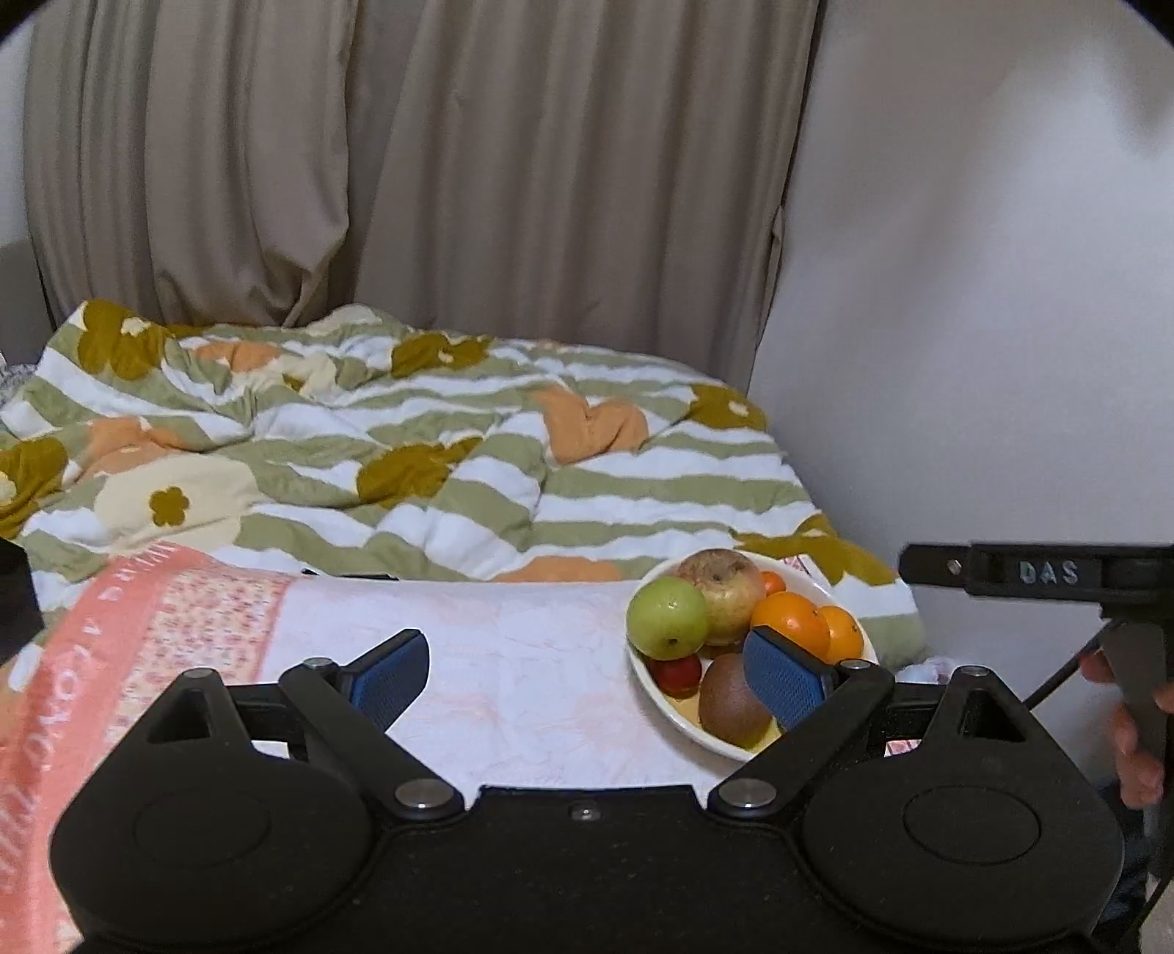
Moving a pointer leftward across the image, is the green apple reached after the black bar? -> Yes
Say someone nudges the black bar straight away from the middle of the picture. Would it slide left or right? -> Right
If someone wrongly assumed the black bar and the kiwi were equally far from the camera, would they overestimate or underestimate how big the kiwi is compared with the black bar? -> Underestimate
